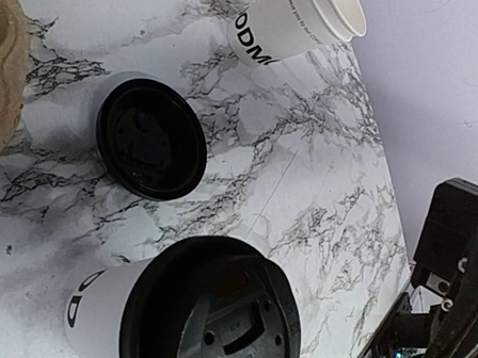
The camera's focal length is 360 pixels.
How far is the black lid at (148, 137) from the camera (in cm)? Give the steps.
Real size ≈ 8.8 cm
Endpoints: (121, 83), (179, 198)
Size in pixels = sqrt((179 - 121)^2 + (198 - 83)^2) = 129 px
Depth = focal length * real size / size in pixels = 360 * 8.8 / 129 = 24.6 cm
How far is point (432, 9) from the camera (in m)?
0.59
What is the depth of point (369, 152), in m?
0.60
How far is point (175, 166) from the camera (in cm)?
26.4
